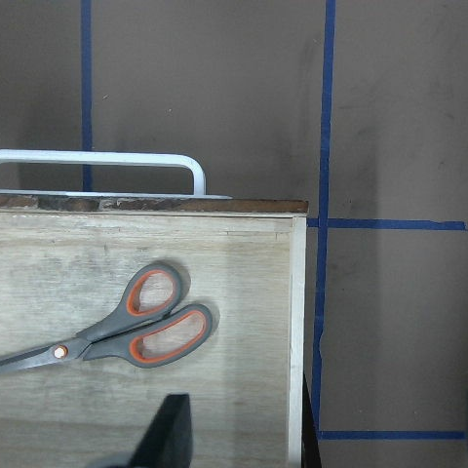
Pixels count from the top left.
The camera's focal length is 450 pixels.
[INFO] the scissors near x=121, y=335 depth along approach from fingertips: 19 centimetres
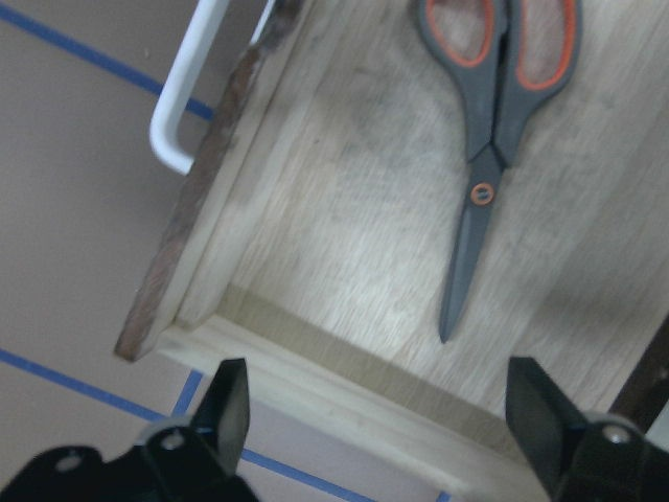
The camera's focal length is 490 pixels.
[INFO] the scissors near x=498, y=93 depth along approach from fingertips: 11 centimetres
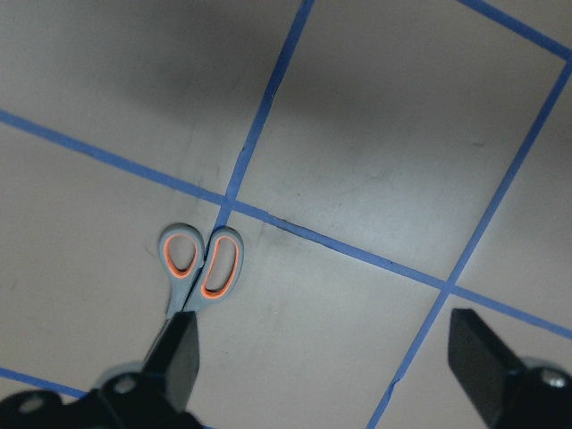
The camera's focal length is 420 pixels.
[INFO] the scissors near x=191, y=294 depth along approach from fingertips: 24 centimetres
